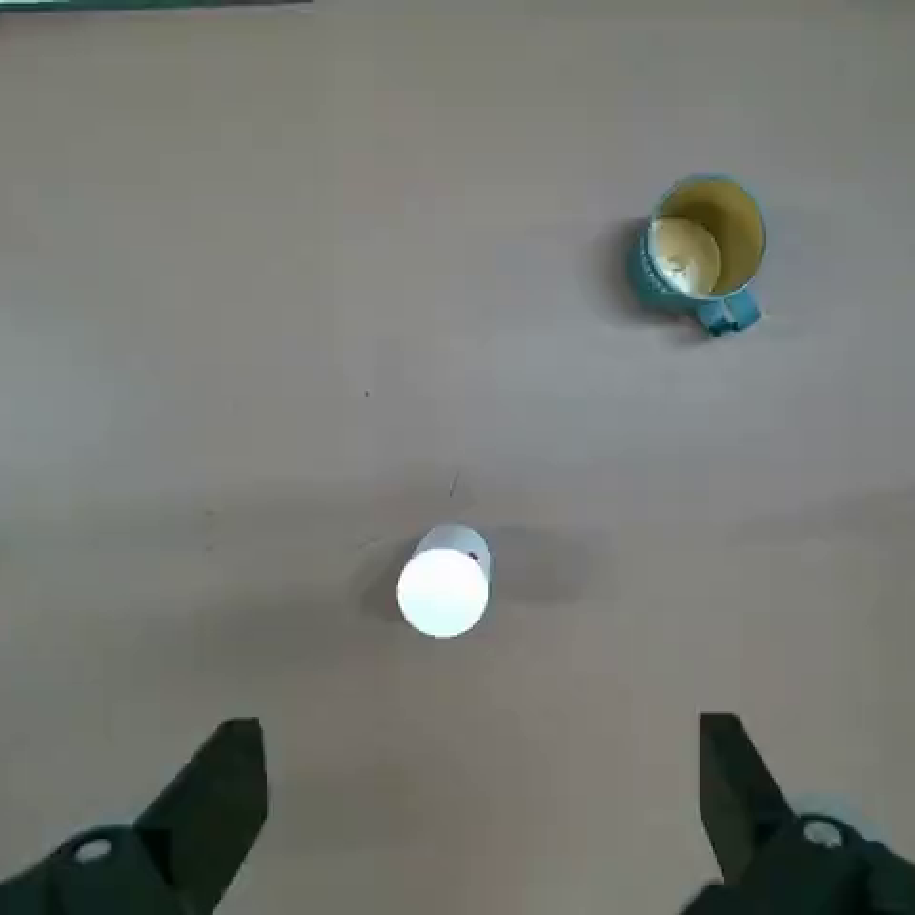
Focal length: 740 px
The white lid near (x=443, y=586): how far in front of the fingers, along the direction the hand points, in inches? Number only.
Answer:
12.3
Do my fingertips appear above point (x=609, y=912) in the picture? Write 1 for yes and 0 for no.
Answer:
1
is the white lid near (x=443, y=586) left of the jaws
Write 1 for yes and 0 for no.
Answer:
1
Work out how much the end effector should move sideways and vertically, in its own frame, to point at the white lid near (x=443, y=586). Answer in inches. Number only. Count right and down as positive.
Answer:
-1.9, 2.4
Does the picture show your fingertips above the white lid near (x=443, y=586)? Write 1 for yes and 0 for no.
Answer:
0
